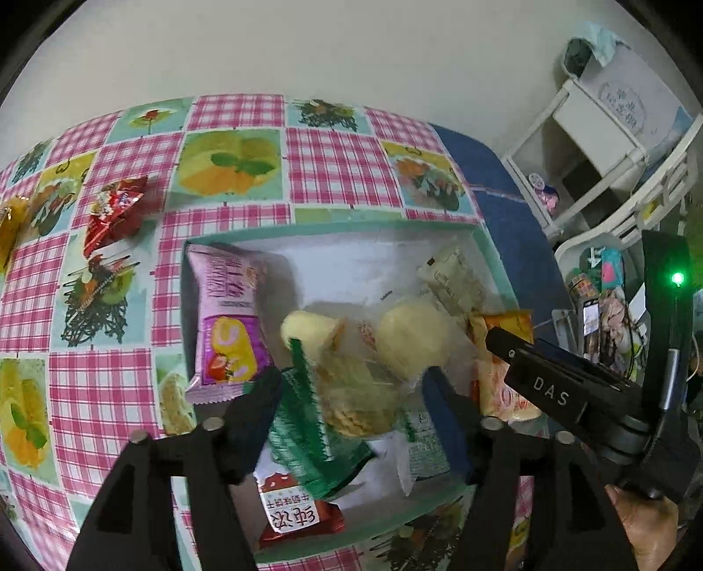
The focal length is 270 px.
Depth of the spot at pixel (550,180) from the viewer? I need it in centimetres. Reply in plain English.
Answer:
The camera is separated from the spot at pixel (550,180) by 59 centimetres.
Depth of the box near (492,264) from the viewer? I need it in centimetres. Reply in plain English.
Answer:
The camera is separated from the box near (492,264) by 26 centimetres.
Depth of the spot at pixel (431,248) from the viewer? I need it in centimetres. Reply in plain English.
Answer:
The camera is separated from the spot at pixel (431,248) by 26 centimetres.
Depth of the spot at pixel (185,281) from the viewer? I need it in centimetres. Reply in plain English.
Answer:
The camera is separated from the spot at pixel (185,281) by 15 centimetres.
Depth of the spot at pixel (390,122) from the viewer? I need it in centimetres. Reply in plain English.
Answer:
The camera is separated from the spot at pixel (390,122) by 34 centimetres.
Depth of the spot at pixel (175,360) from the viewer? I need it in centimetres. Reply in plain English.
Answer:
The camera is separated from the spot at pixel (175,360) by 16 centimetres.
